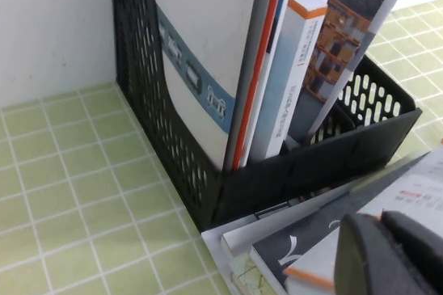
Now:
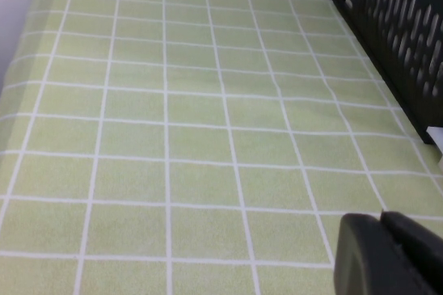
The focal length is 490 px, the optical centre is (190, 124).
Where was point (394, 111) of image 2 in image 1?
[179, 212]
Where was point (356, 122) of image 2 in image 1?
[151, 239]
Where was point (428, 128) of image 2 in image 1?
[202, 233]
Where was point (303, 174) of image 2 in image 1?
out of view
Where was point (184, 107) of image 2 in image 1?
[10, 286]
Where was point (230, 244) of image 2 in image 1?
out of view
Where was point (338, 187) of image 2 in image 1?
out of view
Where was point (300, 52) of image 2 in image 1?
[99, 169]
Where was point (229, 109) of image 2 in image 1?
[49, 270]
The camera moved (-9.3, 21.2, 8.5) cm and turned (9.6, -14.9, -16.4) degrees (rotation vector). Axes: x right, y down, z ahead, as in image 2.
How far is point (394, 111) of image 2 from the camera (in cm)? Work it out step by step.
In image 1: (179, 212)
Lens distortion: small
Without the rotation = (179, 212) rotated by (-9.6, 14.9, 16.4) degrees = (271, 314)
Disparity in y = 314 - 111 = 203 px
Pixels from centre = 314 - 124 = 190 px
Depth = (focal length * move down - pixels from centre * move ahead) / disparity = (490 * 21.2 - 190 * 8.5) / 203 = (10388 - 1615) / 203 = 8773 / 203 = 43.2 cm
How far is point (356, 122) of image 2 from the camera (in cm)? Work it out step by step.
In image 1: (151, 239)
Lens distortion: small
Without the rotation = (151, 239) rotated by (-9.6, 14.9, 16.4) degrees = (234, 332)
Disparity in y = 332 - 122 = 210 px
Pixels from centre = 332 - 124 = 208 px
Depth = (focal length * move down - pixels from centre * move ahead) / disparity = (490 * 21.2 - 208 * 8.5) / 210 = (10388 - 1768) / 210 = 8620 / 210 = 41.0 cm
